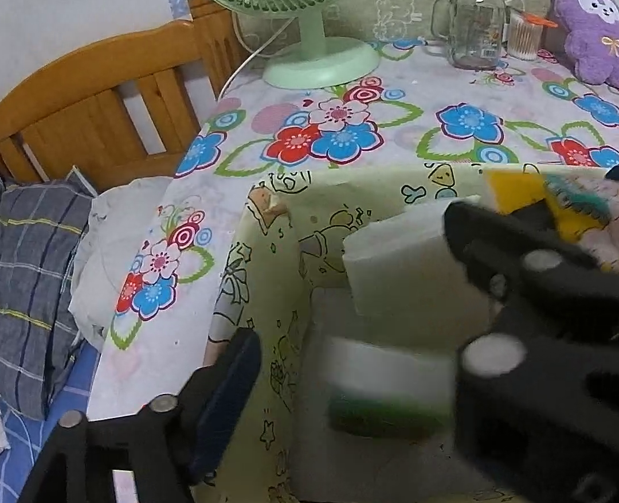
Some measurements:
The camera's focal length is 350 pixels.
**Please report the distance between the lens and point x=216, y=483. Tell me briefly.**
It's 0.091 m away.

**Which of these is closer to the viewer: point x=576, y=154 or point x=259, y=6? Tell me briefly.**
It's point x=576, y=154.

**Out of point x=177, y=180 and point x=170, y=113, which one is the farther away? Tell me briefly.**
Point x=170, y=113, by depth.

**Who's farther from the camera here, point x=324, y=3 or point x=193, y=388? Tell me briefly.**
Point x=324, y=3, I'd say.

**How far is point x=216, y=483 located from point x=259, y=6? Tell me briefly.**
0.415 m or so.

